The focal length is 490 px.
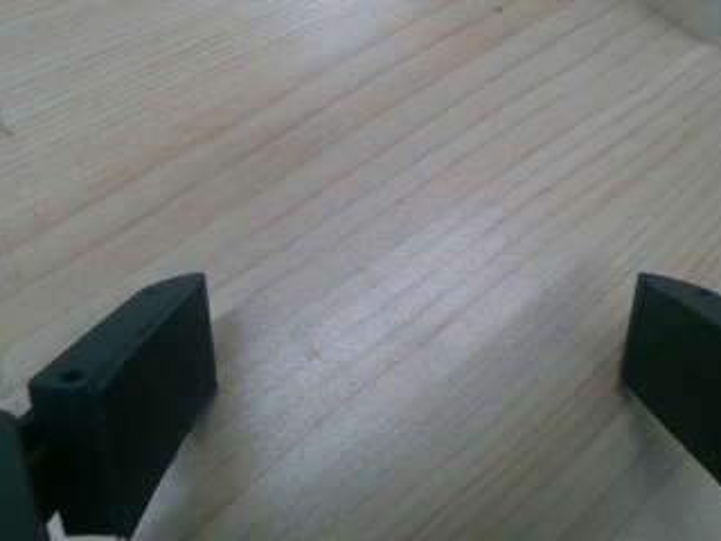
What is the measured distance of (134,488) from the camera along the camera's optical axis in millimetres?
65

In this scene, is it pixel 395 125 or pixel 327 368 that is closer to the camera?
pixel 327 368

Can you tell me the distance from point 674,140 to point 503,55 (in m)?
0.05

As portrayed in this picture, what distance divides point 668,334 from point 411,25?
0.11 m

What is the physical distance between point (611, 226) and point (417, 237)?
0.156ft

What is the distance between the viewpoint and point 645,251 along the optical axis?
0.12 metres

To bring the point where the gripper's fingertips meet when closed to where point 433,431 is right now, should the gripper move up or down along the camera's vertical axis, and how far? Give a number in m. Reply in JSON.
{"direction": "down", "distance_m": 0.025}

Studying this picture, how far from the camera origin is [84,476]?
61 mm

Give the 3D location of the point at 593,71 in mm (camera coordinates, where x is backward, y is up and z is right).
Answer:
(-138, 57, 67)

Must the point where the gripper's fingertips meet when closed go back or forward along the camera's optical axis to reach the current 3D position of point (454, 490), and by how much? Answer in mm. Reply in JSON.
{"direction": "back", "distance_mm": 20}

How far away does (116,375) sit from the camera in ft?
0.20

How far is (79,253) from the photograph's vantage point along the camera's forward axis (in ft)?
0.37

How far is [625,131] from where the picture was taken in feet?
0.42

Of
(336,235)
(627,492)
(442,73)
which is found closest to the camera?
(627,492)

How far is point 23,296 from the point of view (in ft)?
0.35

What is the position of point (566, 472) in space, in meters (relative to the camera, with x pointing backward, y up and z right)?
(-0.095, -0.040, 0.040)

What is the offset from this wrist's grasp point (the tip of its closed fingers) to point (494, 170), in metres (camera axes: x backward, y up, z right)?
(-0.010, 0.033, 0.023)

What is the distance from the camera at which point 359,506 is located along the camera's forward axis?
92 millimetres

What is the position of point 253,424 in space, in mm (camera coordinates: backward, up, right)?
(-98, -31, -21)

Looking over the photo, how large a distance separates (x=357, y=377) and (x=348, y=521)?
0.03m

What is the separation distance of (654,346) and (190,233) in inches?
3.86

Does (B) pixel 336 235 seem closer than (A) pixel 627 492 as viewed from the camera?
No

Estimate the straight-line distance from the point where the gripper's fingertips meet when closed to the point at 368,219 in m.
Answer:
0.02

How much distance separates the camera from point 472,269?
0.11 m

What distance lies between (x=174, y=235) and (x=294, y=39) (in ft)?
0.23

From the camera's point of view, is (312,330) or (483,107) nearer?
(312,330)

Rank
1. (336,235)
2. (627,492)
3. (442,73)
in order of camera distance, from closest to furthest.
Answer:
(627,492)
(336,235)
(442,73)
